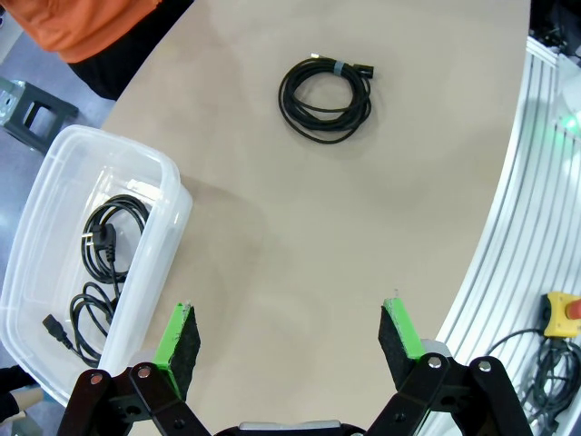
- depth from camera for the point at (455, 164)
Measure in centimeters. A rough figure will do.
- Estimated at 41 cm.
- depth from camera for the point at (304, 166)
Measure in centimeters. A rough figure will do.
- Estimated at 43 cm.
- depth from camera for the point at (405, 272)
Measure in centimeters. A rough figure will do.
- Estimated at 39 cm.
- depth from camera for the point at (316, 63)
Measure in centimeters. A rough figure will do.
- Estimated at 44 cm.
- depth from camera for the point at (428, 40)
Measure in centimeters. A rough figure will do.
- Estimated at 44 cm.
- depth from camera for the point at (395, 342)
Measure in centimeters. A rough figure will do.
- Estimated at 12 cm.
- How far is the point at (304, 166) away from the point at (455, 164) (centimeters)? A rough figure will do.
- Looks like 21 cm.
- Where along the depth axis is the point at (158, 140), counting from the camera (centimeters)? A rough figure will do.
- I'd estimate 46 cm.
